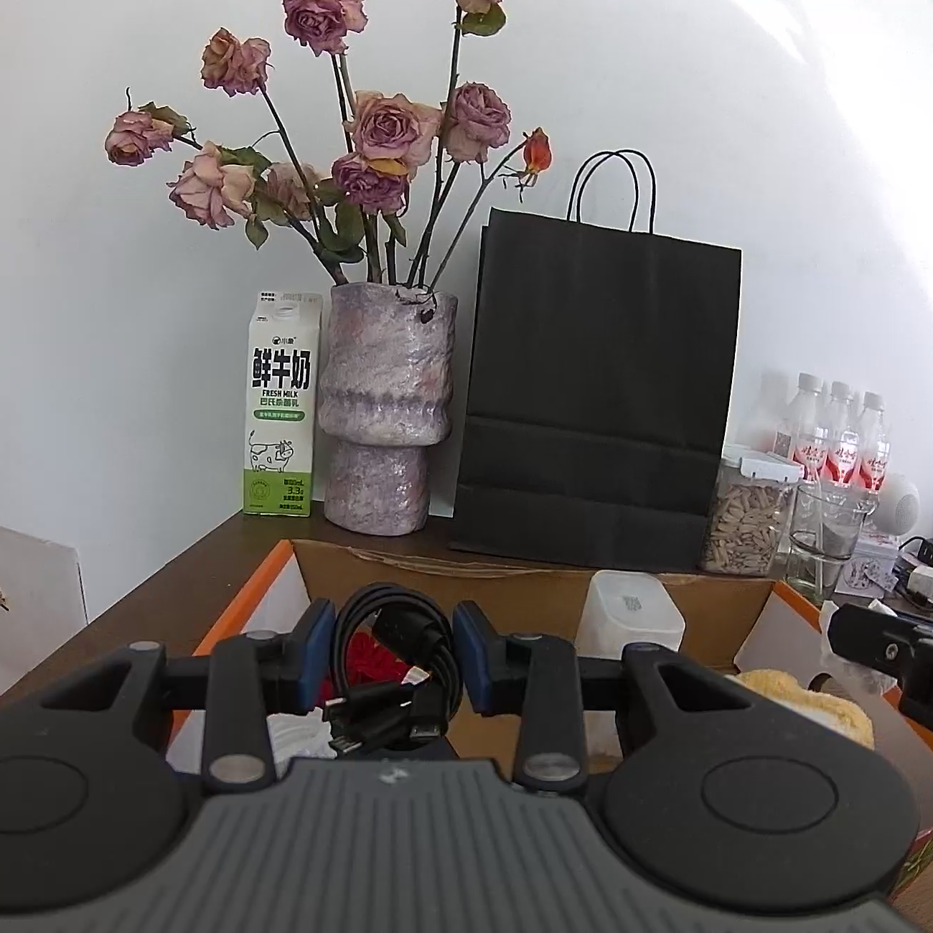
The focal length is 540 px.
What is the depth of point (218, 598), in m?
0.381
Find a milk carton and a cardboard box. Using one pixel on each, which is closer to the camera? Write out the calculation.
Milk carton: pixel (286, 319), depth ≈ 51.9 cm
Cardboard box: pixel (721, 610), depth ≈ 30.2 cm
Depths: 30.2 < 51.9
Closer: cardboard box
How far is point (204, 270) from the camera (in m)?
0.611
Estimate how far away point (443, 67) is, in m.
0.500
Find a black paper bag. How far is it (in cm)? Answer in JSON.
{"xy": [606, 335], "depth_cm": 46.0}
